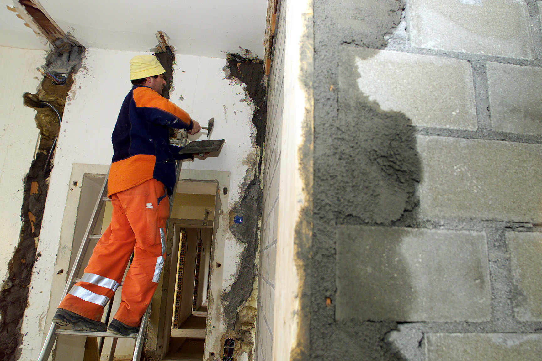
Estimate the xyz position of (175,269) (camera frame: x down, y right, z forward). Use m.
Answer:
(1.36, -1.45, 4.24)

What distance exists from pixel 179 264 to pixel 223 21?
4.95 meters

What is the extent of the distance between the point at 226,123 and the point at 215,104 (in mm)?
178

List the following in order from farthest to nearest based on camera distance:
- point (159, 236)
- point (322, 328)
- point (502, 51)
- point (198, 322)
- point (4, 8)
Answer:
point (198, 322)
point (4, 8)
point (159, 236)
point (502, 51)
point (322, 328)

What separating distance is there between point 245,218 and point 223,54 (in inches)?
53.8

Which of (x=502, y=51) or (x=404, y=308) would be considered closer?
(x=404, y=308)

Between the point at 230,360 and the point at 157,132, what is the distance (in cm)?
154

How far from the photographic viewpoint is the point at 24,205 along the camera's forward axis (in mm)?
2074

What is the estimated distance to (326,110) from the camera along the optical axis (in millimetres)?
697

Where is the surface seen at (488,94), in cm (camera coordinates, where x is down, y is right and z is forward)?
(-23, 59, 76)

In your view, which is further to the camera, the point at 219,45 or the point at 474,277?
the point at 219,45

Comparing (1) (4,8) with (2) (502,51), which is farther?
(1) (4,8)

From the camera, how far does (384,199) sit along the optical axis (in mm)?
677

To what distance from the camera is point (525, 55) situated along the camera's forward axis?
795mm

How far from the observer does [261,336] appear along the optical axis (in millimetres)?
1437

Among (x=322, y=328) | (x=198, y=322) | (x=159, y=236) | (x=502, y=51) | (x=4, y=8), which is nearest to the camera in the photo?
(x=322, y=328)

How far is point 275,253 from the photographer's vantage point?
89 cm

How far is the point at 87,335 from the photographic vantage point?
1357mm

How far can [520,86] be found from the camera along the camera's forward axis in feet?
2.53

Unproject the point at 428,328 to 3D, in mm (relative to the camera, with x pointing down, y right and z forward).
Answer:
(336, 358, 636)

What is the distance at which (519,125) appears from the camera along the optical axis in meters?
0.75

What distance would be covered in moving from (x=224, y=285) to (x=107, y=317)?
82 centimetres

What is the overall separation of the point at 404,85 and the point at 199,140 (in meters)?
1.55
